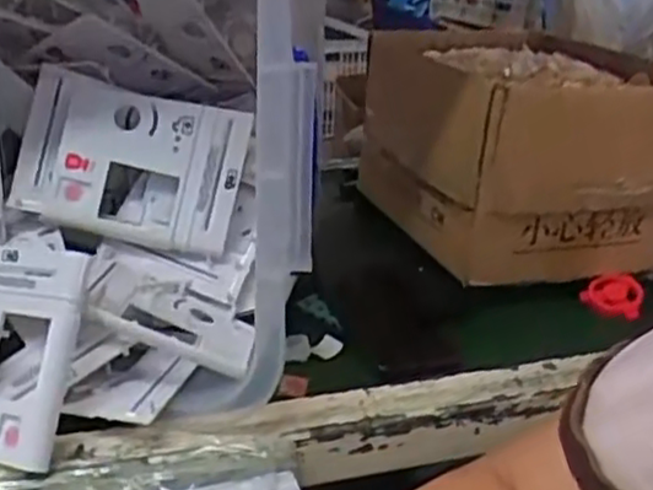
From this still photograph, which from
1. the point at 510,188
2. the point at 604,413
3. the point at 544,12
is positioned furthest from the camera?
the point at 544,12

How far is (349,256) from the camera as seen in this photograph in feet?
2.741

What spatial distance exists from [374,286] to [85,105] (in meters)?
0.318

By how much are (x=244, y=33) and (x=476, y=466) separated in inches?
19.82

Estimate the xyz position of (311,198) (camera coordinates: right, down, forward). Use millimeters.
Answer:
(-10, -30, 530)

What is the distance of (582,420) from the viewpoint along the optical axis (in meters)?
0.324

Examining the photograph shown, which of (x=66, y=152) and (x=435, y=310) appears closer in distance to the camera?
(x=66, y=152)

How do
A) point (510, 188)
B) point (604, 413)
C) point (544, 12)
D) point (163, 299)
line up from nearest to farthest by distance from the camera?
point (604, 413) < point (163, 299) < point (510, 188) < point (544, 12)

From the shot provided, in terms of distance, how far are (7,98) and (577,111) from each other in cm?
47.8

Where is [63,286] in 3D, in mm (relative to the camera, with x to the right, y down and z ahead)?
(-175, 28, 544)

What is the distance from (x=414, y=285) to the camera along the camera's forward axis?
31.58 inches

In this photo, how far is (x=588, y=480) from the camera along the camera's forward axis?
12.43 inches

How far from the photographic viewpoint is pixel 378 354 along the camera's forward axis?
0.714 metres

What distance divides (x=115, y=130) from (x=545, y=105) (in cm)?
35.5

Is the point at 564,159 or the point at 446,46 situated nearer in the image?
the point at 564,159

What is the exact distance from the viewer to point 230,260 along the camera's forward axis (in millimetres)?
682

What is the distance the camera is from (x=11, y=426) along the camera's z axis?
0.530 meters

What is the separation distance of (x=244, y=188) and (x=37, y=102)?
0.187 m

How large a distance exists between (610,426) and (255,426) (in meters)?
0.310

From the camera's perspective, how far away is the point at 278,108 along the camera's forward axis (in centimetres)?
48.9

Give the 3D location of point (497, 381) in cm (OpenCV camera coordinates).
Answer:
(13.3, 10.6, 63.9)

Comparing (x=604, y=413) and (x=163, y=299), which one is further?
(x=163, y=299)

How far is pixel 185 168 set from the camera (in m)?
0.661
